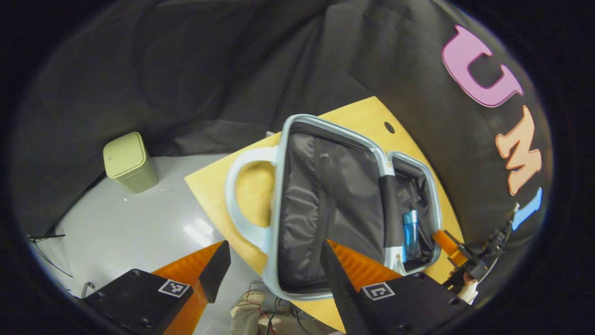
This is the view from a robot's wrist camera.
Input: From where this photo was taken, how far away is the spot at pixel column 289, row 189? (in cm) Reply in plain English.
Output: Approximately 25.2 cm.
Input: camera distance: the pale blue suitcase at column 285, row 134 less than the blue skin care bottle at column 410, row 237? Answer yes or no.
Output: Yes.
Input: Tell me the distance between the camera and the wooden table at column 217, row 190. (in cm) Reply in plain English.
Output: The camera is 25.0 cm from the wooden table at column 217, row 190.
